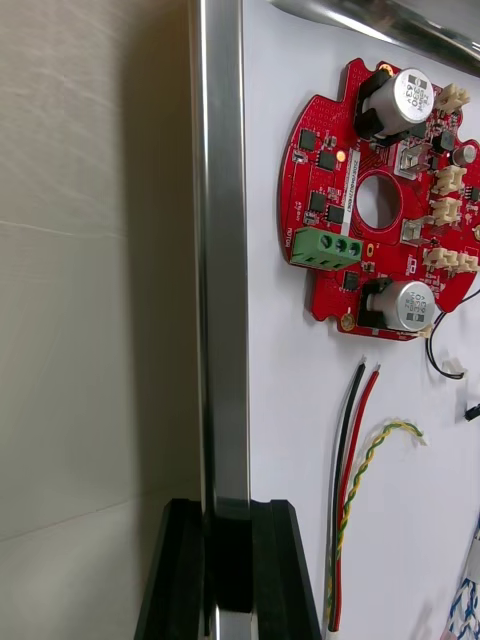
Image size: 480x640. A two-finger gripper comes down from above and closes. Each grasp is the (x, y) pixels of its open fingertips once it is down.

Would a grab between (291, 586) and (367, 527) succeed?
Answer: Yes

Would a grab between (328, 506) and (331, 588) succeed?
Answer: No

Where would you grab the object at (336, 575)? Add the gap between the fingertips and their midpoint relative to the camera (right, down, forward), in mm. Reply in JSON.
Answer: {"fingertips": [[308, 585], [358, 543]], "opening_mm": 35, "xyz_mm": [52, 124, 199]}

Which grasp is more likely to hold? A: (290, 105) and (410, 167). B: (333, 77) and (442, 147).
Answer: B

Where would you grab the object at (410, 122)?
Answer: [[353, 99], [434, 112]]

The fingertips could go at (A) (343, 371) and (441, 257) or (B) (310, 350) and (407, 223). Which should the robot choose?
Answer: A

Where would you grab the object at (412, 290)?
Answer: [[391, 347], [410, 257]]

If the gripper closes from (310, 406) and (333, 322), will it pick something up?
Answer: No

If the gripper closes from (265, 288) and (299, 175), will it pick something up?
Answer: No

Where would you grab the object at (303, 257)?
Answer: [[308, 290], [328, 209]]

